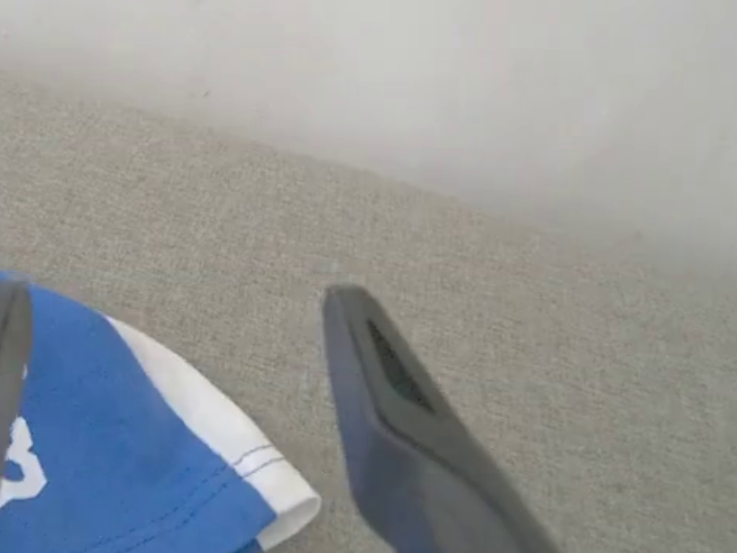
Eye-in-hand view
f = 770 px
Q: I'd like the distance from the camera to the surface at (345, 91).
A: It's about 445 millimeters away.
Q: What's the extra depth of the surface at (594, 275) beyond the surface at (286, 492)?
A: By about 142 millimeters.
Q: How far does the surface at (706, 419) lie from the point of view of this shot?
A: Maybe 314 millimeters.
